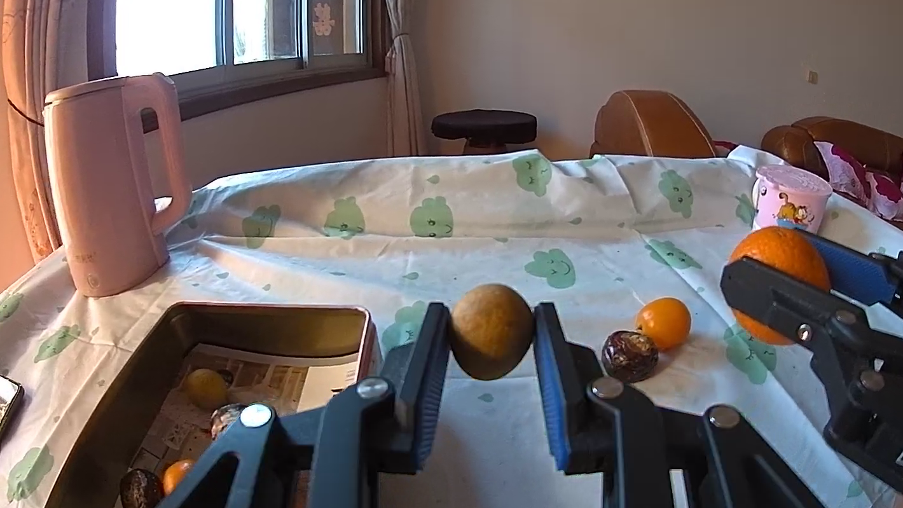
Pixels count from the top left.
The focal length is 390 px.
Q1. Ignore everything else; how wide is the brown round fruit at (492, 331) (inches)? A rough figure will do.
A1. It measures about 1 inch.

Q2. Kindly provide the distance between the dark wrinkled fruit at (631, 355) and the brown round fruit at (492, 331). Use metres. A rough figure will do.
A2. I'd say 0.14 metres.

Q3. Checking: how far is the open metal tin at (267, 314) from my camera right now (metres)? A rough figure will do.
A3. Looks like 0.20 metres.

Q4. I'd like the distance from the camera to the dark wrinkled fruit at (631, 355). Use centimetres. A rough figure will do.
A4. The dark wrinkled fruit at (631, 355) sits about 21 centimetres away.

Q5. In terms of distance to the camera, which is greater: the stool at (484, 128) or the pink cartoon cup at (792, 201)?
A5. The farther one is the stool.

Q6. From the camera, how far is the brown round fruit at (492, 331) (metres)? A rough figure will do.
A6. The depth is 0.10 metres.

